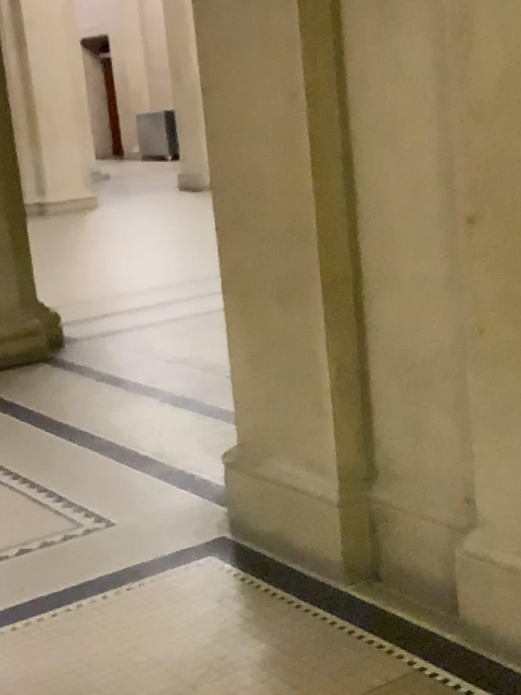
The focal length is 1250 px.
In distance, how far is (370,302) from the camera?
346 centimetres

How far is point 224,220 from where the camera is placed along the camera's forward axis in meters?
3.72

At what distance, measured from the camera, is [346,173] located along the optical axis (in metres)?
3.41

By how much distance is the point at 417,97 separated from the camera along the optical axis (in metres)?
3.09

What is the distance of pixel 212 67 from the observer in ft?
11.9

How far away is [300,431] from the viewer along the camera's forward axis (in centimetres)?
365

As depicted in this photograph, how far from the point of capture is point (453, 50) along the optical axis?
2.85m

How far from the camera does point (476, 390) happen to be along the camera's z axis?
3.02 m

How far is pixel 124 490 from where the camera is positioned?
454 centimetres
